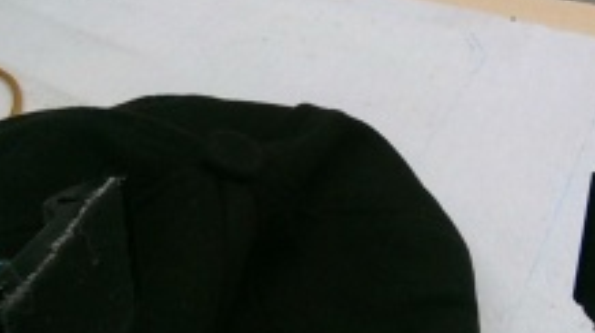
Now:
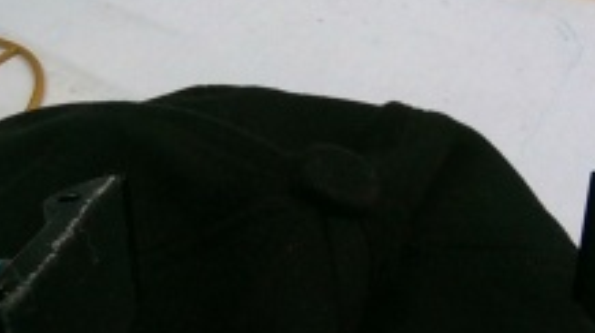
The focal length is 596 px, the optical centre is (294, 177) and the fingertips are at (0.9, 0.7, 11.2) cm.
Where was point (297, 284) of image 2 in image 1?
[200, 230]
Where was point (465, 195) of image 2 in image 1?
[350, 172]
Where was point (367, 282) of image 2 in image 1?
[253, 229]
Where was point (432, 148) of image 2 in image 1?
[322, 135]
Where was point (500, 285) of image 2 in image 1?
[375, 238]
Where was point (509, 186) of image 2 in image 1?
[389, 166]
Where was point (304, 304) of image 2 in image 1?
[205, 243]
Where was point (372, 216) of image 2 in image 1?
[259, 181]
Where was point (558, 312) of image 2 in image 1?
[420, 258]
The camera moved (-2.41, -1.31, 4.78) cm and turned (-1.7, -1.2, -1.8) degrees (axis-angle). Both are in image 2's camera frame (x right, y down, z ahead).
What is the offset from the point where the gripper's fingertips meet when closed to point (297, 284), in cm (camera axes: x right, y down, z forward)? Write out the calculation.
Match in image 1: (200, 230)
Lens distortion: small
With the camera's turn undone = (200, 230) rotated by (1.7, 1.2, 1.8) degrees = (212, 209)
Parallax in x = 212 - 297 = -85 px
Pixels from centre = 212 - 294 = -82 px
Depth = (focal length · move right - pixels from centre · move ahead) / parallax = (596 · (-2.41) - (-82) · 4.78) / (-85) = (-1436.36 - (-391.96)) / (-85) = -1044.4 / (-85) = 12.3 cm
Right of the camera = (x - centre x) · depth / focal length = (297 - 294) · 12.3 / 596 = 0.1 cm
Down from the camera = (y - centre y) · depth / focal length = (284 - 177) · 12.3 / 596 = 2.2 cm
From the fingertips = (right, down, depth) - fingertips = (0.1, 2.2, 12.3) - (0.9, 0.7, 11.2) = (-0.8, 1.5, 1.1) cm
Would closing now pinch that exact spot? no
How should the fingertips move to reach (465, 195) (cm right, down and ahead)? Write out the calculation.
Match in image 1: (350, 172)
Lens distortion: small
With the camera's turn undone = (350, 172) rotated by (1.7, 1.2, 1.8) degrees = (363, 156)
Parallax in x = 363 - 465 = -102 px
Pixels from centre = 363 - 294 = 69 px
Depth = (focal length · move right - pixels from centre · move ahead) / parallax = (596 · (-2.41) - 69 · 4.78) / (-102) = (-1436.36 - 329.82) / (-102) = -1766.18 / (-102) = 17.3 cm
Right of the camera = (x - centre x) · depth / focal length = (465 - 294) · 17.3 / 596 = 5.0 cm
Down from the camera = (y - centre y) · depth / focal length = (195 - 177) · 17.3 / 596 = 0.5 cm
From the fingertips = (right, down, depth) - fingertips = (5.0, 0.5, 17.3) - (0.9, 0.7, 11.2) = (4.1, -0.2, 6.1) cm
Would closing now pinch that exact spot? no
